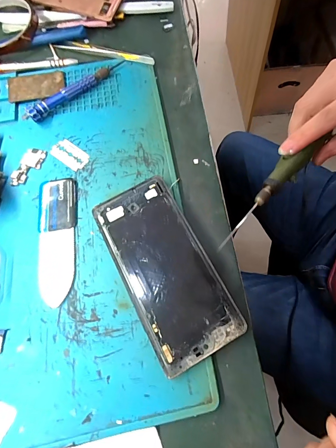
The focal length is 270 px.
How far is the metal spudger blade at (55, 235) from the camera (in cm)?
25.3
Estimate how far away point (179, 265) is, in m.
0.235
